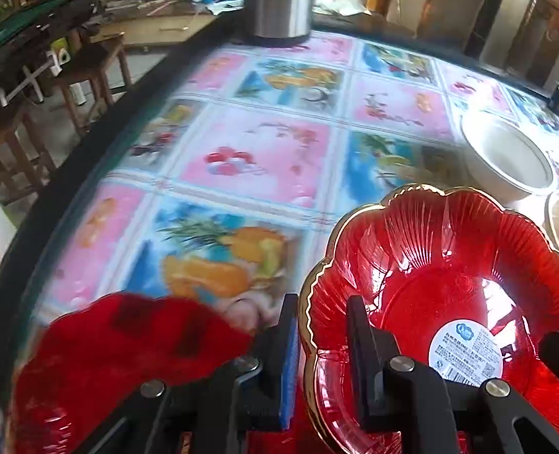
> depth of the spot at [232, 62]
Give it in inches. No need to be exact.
Roughly 16 inches.
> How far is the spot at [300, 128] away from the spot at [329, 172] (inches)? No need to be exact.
Roughly 3 inches.
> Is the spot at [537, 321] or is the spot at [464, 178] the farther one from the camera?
The spot at [464, 178].
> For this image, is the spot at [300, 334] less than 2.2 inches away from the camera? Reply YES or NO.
NO.
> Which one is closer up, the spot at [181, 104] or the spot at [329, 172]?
The spot at [329, 172].
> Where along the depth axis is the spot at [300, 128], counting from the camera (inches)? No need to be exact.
Roughly 13 inches.
